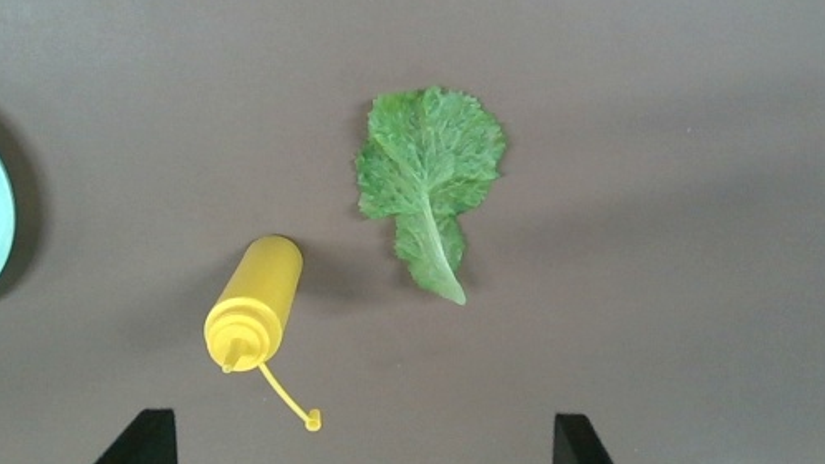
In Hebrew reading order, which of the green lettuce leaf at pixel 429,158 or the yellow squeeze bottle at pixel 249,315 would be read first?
the green lettuce leaf
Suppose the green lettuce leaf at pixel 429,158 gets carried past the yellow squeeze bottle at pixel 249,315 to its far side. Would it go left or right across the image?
left
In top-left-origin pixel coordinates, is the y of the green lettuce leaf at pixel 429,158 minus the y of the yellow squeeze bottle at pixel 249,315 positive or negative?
negative
